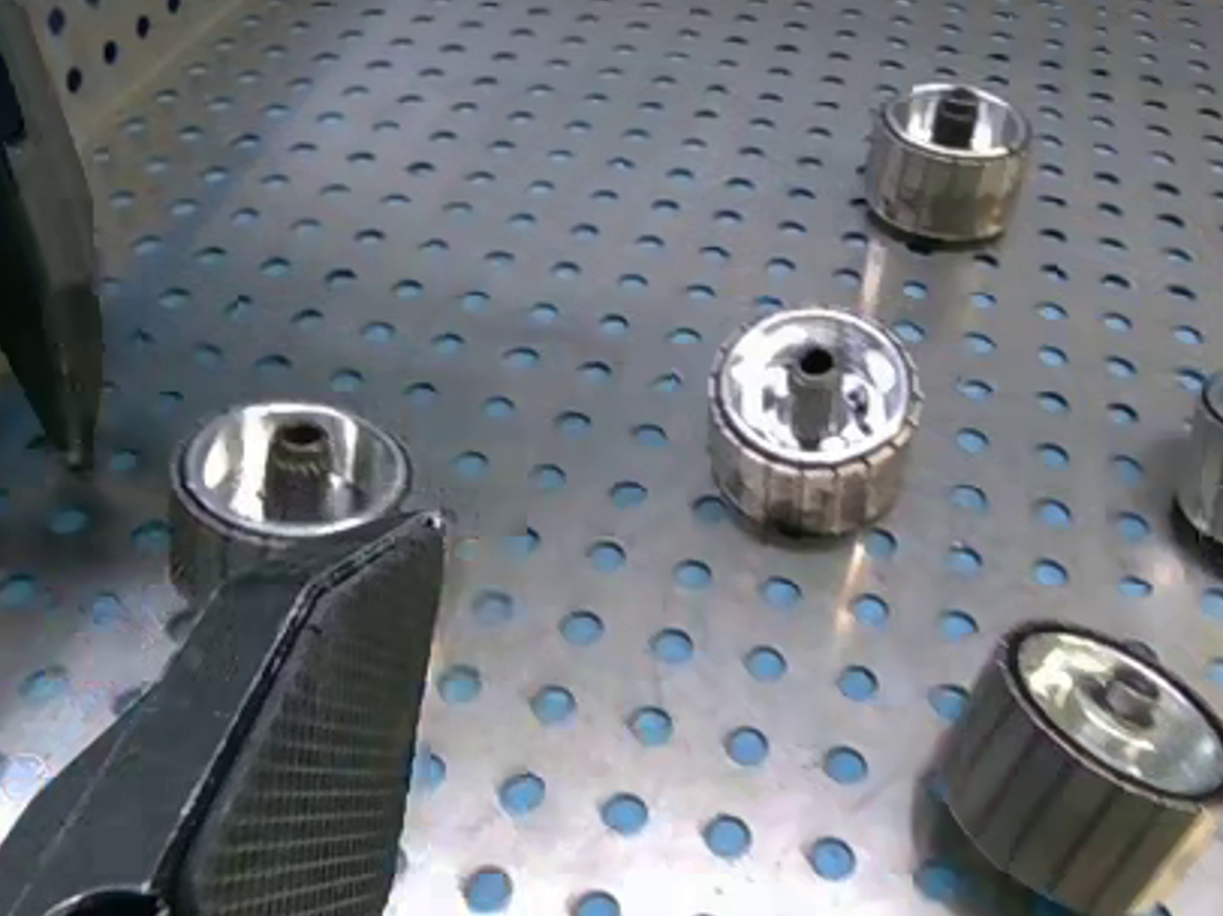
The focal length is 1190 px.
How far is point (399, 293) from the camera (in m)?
0.256
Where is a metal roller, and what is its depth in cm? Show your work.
Location: (1091, 772)
Opposite edges: (972, 697), (1200, 849)
Apparent size = √((1200 - 972)² + (849 - 697)²) = 274 px
Real size ≈ 3.5 cm
Distance from the camera = focal length · real size / apparent size = 1190 · 3.5 / 274 = 15.2 cm
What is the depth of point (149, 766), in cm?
6.3
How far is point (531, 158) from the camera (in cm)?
29.6
